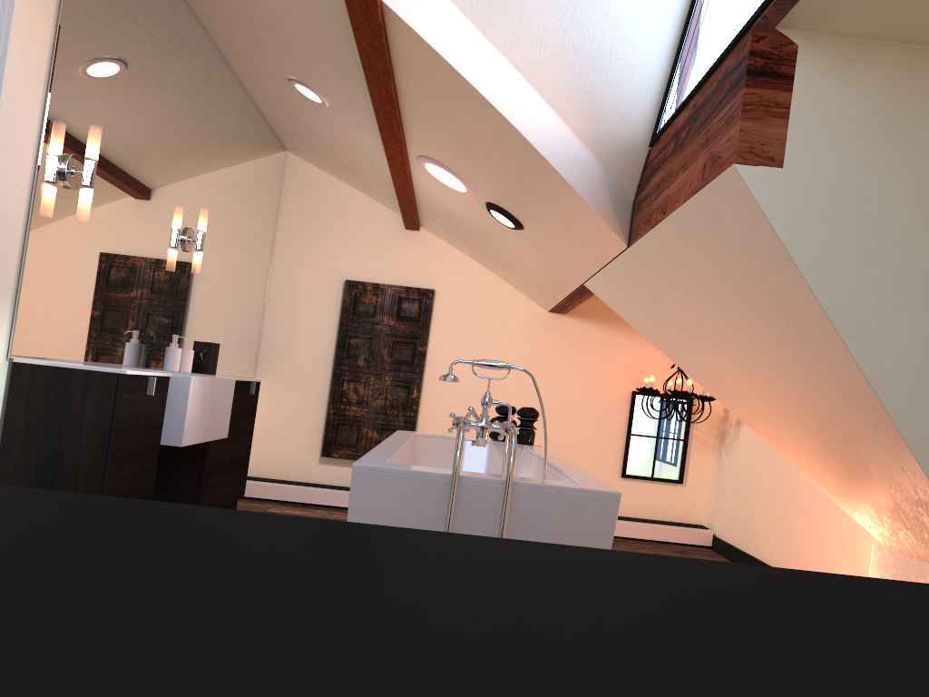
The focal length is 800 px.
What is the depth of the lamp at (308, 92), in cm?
399.5
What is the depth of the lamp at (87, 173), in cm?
278.3
